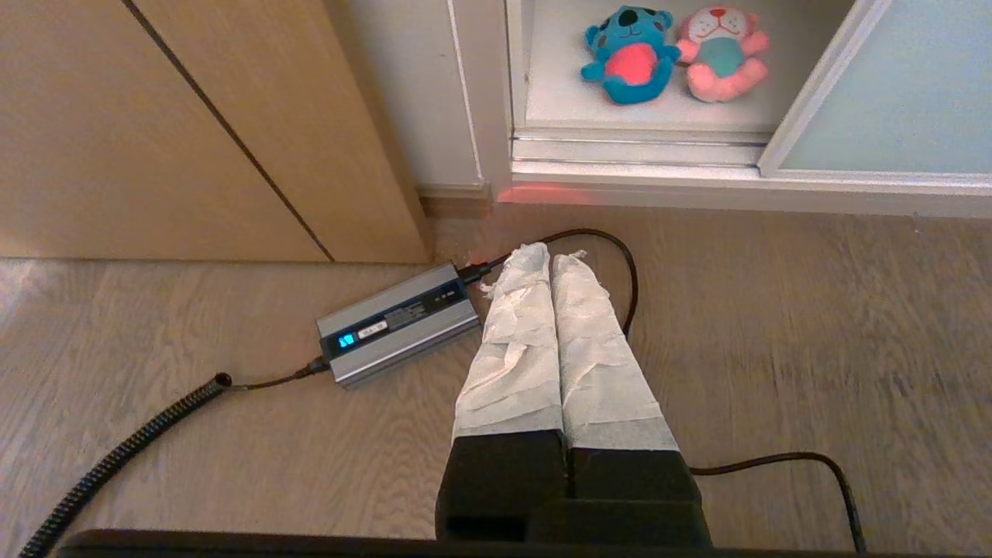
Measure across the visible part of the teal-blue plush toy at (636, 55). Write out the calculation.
Physical size ≈ 13.9 cm
Endpoints: (592, 51), (676, 60)
Size in pixels = √((676 − 592)² + (60 − 51)²) = 84 px
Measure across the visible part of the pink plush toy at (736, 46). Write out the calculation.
Physical size ≈ 12.7 cm
Endpoints: (688, 64), (766, 36)
Size in pixels = √((766 − 688)² + (64 − 36)²) = 83 px
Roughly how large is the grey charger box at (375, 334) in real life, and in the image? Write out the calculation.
Physical size ≈ 22.3 cm
Endpoints: (326, 357), (466, 295)
Size in pixels = √((466 − 326)² + (357 − 295)²) = 153 px
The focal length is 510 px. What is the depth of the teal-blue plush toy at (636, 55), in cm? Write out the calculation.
Distance = focal length × physical size / size in pixels = 510 × 13.9 / 84 = 84.4 cm
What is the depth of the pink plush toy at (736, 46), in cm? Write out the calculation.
Distance = focal length × physical size / size in pixels = 510 × 12.7 / 83 = 78.0 cm
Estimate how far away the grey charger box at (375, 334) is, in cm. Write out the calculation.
Distance = focal length × physical size / size in pixels = 510 × 22.3 / 153 = 74.3 cm
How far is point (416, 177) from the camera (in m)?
0.807
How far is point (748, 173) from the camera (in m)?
0.791
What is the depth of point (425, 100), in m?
0.656
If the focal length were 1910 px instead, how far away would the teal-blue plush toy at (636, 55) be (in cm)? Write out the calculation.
Distance = focal length × physical size / size in pixels = 1910 × 13.9 / 84 = 316.1 cm
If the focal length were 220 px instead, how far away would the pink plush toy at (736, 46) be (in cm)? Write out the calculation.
Distance = focal length × physical size / size in pixels = 220 × 12.7 / 83 = 33.7 cm
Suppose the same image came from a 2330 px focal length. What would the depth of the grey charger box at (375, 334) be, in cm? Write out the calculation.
Distance = focal length × physical size / size in pixels = 2330 × 22.3 / 153 = 339.6 cm
